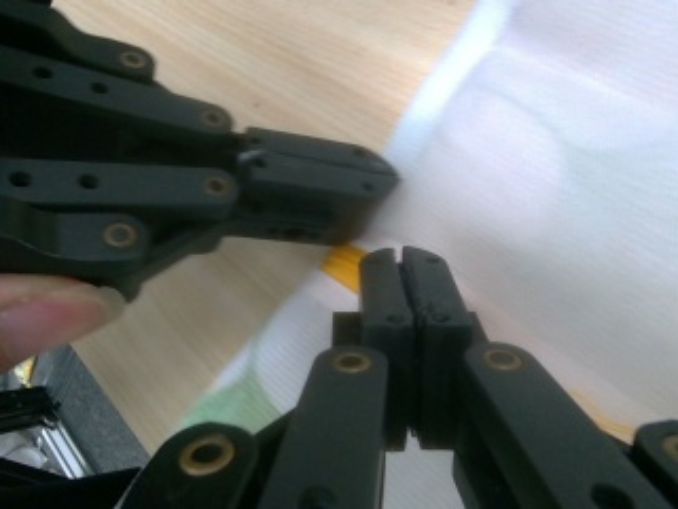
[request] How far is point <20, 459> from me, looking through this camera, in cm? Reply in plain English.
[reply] Point <20, 459> lies at roughly 114.1 cm from the camera.
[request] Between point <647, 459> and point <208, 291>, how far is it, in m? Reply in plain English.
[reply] distance from point <208, 291> to point <647, 459> is roughly 0.137 m
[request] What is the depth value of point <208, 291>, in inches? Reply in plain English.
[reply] From where the picture was taken, point <208, 291> is about 6.5 in away.
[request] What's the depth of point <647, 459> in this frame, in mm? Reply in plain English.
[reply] Along the camera's viewing axis, point <647, 459> is 60 mm out.
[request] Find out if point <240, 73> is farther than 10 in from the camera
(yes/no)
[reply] No.
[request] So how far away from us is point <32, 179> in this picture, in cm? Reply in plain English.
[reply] The range from the camera to point <32, 179> is 6.6 cm.
